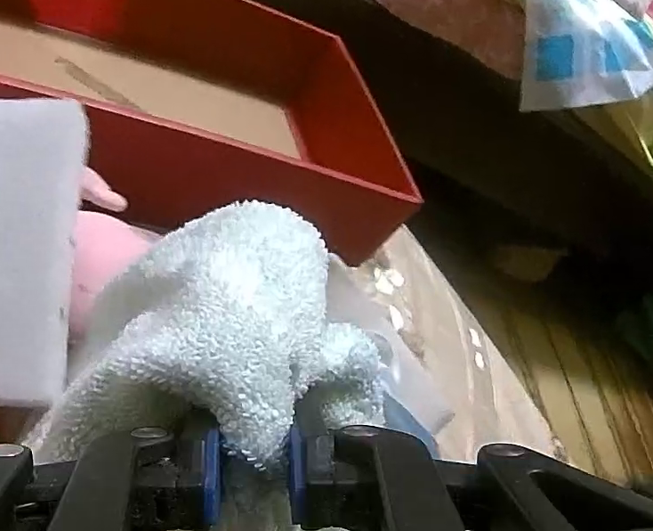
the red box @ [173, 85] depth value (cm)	46.5
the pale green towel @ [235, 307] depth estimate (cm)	11.9
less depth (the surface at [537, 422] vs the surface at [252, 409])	surface at [252, 409]
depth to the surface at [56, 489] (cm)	8.5
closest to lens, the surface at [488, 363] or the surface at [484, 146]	surface at [488, 363]
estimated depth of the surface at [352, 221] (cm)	41.2
